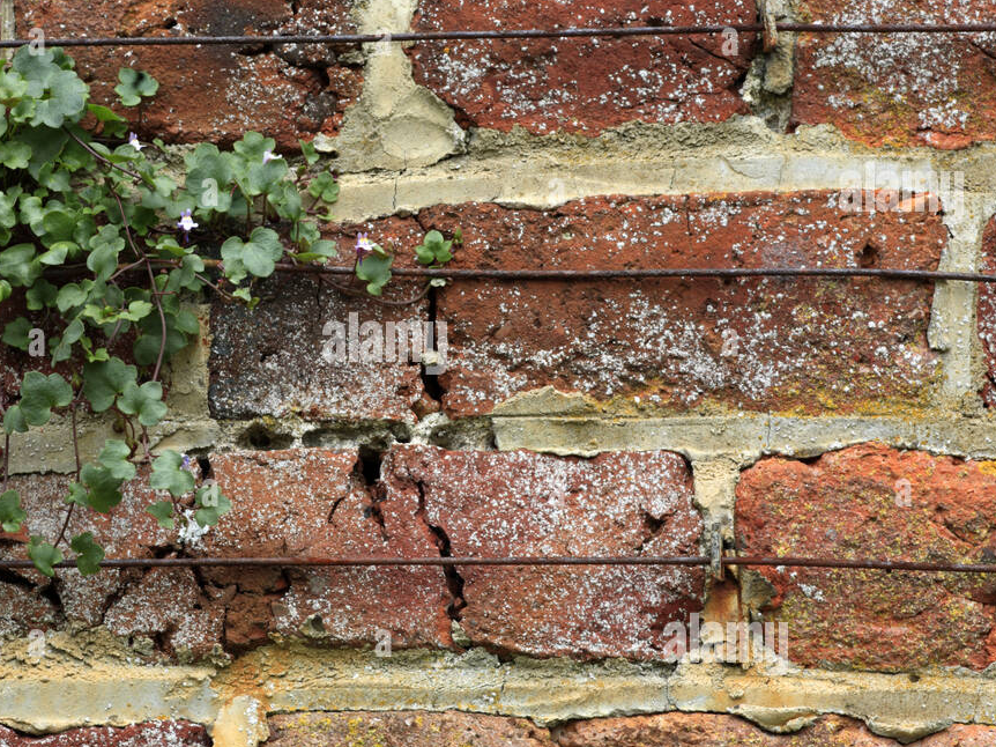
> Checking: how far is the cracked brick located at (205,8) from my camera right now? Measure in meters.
0.498 meters
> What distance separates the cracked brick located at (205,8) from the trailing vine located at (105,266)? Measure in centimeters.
8.4 centimeters
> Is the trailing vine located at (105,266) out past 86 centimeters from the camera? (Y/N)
N
